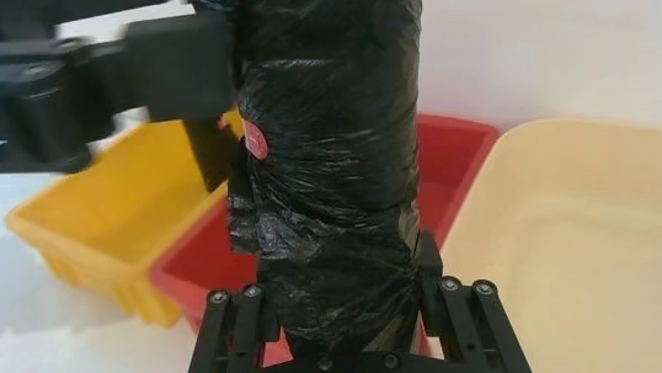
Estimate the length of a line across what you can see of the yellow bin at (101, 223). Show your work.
Physical size ≈ 15.2 cm
Edges: (71, 282), (205, 191)
Size in the image = √((205 - 71)² + (282 - 191)²) = 162 px
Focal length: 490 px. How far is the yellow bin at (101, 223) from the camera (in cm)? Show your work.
Depth = focal length × physical size / size in the image = 490 × 15.2 / 162 = 46.0 cm
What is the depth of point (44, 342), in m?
0.39
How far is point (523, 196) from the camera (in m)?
0.41
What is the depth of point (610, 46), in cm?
35.1
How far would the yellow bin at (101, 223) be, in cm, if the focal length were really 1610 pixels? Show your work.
Depth = focal length × physical size / size in the image = 1610 × 15.2 / 162 = 151.1 cm
